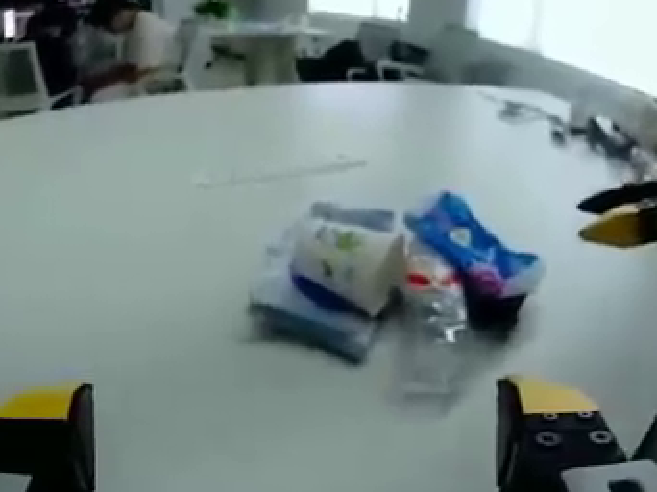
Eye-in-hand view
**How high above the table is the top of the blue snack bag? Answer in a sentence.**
It reaches 0.071 metres.

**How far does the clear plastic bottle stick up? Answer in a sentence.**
It's 0.056 metres tall.

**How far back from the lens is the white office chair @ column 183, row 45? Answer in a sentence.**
Its depth is about 2.338 metres.

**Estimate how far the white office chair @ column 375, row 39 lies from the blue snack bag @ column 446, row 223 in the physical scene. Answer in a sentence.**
It comes to 2.965 metres.

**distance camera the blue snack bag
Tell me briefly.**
Looks like 0.379 metres.

